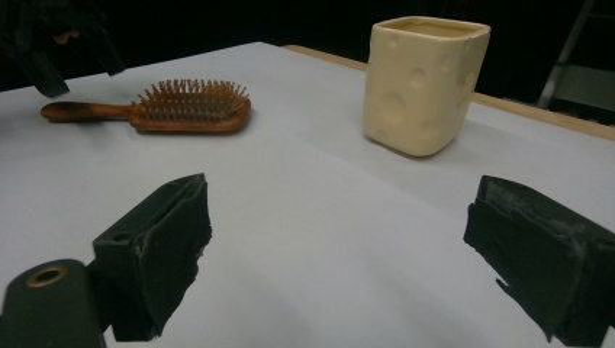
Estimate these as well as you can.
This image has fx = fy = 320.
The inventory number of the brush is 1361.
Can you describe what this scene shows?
A wooden brush and a cream, cheese-like container with round dimples sit on a pale tabletop. Two dark gripper fingers reach in from the lower left and lower right. The background behind the table is mostly dark.
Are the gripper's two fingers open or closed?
The gripper's fingers are open, with a gap between them.
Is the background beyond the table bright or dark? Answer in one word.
Dark
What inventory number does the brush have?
Inventory number 1361
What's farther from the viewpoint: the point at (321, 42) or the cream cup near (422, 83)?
point at (321, 42)
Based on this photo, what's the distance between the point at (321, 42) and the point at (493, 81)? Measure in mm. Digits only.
882
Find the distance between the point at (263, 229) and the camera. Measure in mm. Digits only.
227
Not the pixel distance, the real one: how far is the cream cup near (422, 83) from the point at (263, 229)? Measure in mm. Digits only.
173
